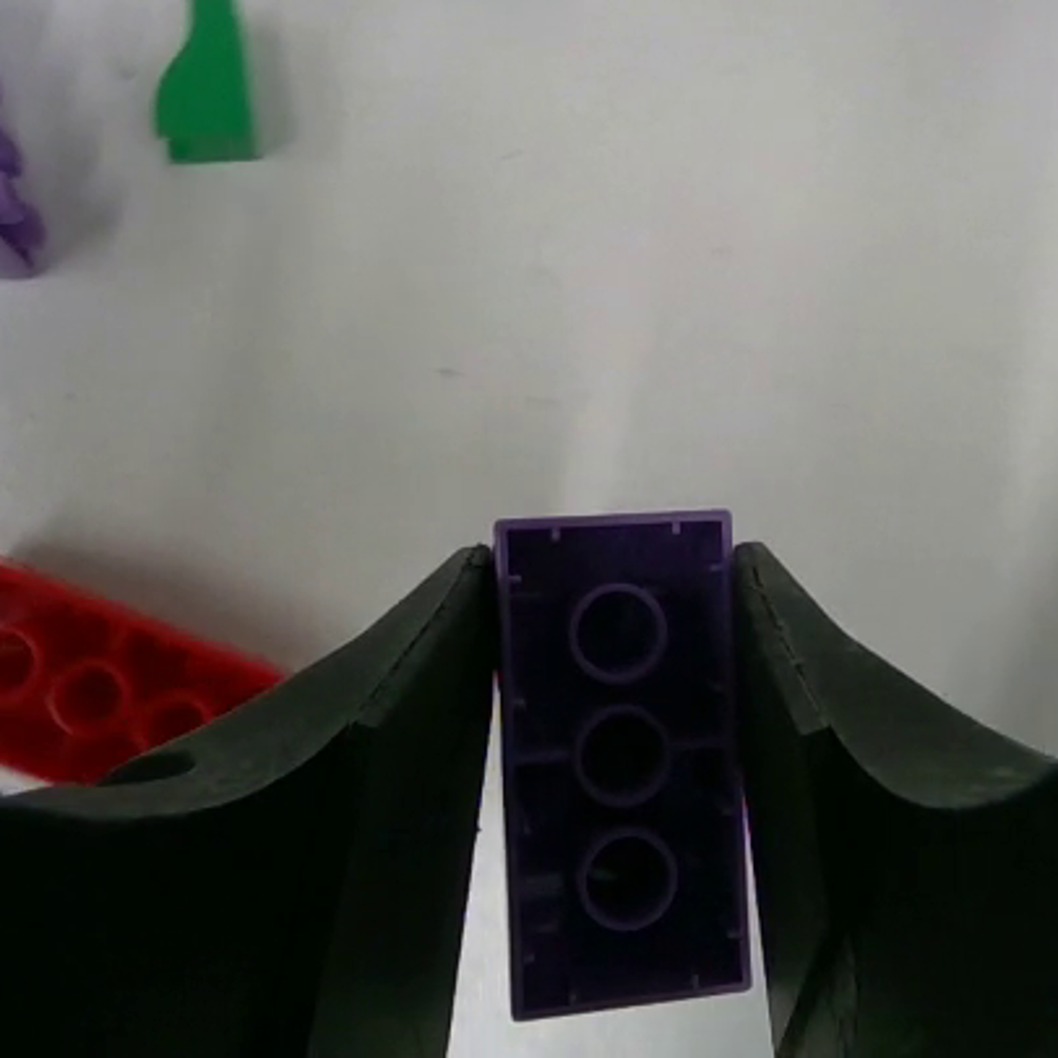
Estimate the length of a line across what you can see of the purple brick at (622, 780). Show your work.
Real size ~ 6.1 cm
Edge pixels: (613, 517), (631, 1004)
Size in the image = sqrt((631 - 613)**2 + (1004 - 517)**2) = 487 px
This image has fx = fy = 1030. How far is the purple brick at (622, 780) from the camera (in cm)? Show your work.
Depth = focal length * real size / size in the image = 1030 * 6.1 / 487 = 12.9 cm
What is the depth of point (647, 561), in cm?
13.4
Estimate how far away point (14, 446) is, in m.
0.205
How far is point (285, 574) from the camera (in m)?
0.216
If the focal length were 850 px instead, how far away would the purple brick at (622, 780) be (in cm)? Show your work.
Depth = focal length * real size / size in the image = 850 * 6.1 / 487 = 10.6 cm
